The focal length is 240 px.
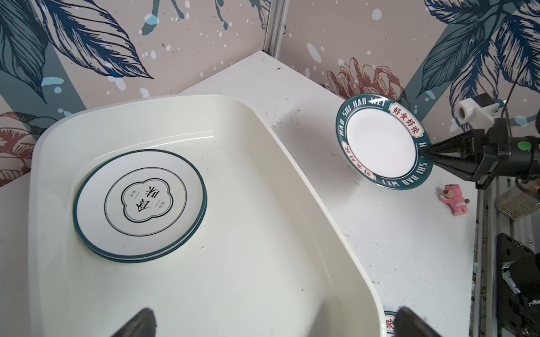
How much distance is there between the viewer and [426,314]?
0.374m

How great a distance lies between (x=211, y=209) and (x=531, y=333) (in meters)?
0.559

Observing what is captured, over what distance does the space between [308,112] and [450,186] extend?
1.195 ft

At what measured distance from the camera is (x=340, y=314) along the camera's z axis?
33.0 cm

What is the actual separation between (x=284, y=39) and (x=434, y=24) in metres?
0.411

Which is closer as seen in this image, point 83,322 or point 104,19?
point 83,322

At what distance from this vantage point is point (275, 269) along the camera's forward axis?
36.6cm

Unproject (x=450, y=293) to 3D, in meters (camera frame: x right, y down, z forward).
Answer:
(0.311, 0.202, 0.405)

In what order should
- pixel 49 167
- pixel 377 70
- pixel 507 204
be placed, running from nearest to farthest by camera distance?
pixel 49 167
pixel 507 204
pixel 377 70

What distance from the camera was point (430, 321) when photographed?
370 millimetres

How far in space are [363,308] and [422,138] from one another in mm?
297

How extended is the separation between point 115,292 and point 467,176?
1.752 ft

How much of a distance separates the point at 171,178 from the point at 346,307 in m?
0.327

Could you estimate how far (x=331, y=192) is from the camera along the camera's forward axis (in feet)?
1.608

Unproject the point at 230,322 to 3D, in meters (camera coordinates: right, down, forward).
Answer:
(-0.052, 0.190, 0.313)

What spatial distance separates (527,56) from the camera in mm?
493

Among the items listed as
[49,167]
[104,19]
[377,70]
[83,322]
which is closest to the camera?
[83,322]

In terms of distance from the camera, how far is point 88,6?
377 mm

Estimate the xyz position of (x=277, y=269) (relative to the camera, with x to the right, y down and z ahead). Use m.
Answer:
(0.012, 0.145, 0.367)

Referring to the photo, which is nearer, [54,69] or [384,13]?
[54,69]

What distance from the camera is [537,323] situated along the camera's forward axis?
15.39 inches

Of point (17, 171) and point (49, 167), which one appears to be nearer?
point (49, 167)

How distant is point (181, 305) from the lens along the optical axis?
31.3cm
